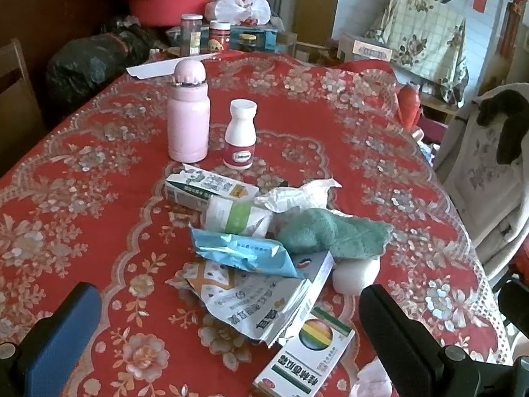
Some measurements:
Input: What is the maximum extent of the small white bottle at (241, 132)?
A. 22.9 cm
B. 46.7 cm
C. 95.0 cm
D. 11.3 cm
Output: D
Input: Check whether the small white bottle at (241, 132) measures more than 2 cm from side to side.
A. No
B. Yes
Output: B
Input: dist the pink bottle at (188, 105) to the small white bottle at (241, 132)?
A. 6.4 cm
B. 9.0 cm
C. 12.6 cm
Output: B
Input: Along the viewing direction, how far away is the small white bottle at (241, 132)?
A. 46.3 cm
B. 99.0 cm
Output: A
